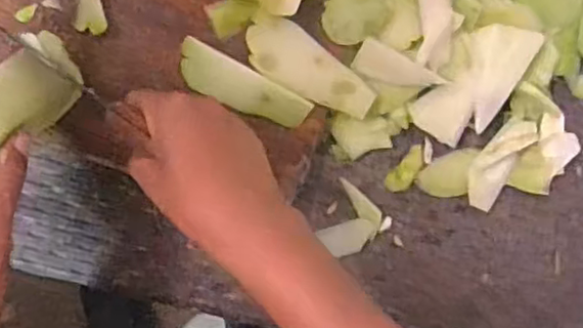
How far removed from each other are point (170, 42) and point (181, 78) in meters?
0.03

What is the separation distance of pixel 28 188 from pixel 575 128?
45.1 centimetres

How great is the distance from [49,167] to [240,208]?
0.24 metres

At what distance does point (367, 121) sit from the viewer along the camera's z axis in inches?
21.73

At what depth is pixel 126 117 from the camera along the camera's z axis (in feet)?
1.31

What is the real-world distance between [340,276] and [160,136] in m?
0.13

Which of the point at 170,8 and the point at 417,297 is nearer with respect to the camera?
the point at 170,8

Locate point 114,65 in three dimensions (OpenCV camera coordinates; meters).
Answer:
(-0.134, -0.074, 0.508)

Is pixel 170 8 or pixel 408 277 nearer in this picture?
pixel 170 8

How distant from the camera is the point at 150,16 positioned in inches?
20.05

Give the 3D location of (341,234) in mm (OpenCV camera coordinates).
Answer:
(40, 56, 553)

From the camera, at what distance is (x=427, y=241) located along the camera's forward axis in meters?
0.57

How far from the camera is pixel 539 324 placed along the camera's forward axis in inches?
22.89

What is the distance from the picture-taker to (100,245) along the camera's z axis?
0.54 m

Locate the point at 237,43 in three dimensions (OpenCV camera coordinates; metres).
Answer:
(-0.041, -0.091, 0.512)

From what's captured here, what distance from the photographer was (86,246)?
0.54 metres

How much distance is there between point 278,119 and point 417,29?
0.432ft

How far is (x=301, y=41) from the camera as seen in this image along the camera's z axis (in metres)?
0.51

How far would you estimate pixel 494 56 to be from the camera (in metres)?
0.53

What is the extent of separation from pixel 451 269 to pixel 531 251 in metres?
0.07

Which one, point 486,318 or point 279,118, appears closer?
point 279,118
